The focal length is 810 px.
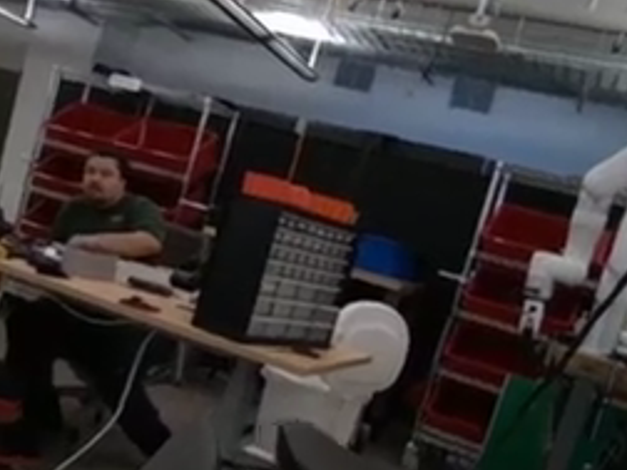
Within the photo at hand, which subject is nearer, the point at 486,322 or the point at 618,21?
the point at 486,322

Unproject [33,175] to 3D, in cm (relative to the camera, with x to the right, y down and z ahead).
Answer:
(-187.5, -40.7, 525.0)

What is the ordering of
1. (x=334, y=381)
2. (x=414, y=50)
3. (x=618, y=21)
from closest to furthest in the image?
1. (x=334, y=381)
2. (x=618, y=21)
3. (x=414, y=50)

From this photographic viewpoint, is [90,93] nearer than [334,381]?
No

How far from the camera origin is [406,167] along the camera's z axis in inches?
165.86

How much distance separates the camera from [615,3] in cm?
447.9

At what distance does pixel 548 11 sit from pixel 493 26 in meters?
0.430

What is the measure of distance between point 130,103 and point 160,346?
2873 millimetres

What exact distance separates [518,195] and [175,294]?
1.792 meters

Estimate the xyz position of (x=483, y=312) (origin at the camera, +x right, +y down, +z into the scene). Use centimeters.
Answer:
(74.3, 35.3, 374.2)

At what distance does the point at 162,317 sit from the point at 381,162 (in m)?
2.106

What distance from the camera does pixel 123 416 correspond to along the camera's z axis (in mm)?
2913

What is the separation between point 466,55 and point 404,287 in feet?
6.890

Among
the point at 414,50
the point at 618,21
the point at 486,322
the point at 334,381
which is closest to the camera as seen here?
the point at 334,381

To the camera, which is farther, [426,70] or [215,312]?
[426,70]

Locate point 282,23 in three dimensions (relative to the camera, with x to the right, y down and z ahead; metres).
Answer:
(-0.225, -1.348, 5.387)

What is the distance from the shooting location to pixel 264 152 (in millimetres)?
5162

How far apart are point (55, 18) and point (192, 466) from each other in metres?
5.912

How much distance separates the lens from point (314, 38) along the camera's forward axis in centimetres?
541.6

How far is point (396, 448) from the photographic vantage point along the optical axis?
12.045 ft

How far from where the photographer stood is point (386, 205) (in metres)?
4.163

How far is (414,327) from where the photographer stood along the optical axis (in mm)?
3799

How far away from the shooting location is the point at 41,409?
3.139 m
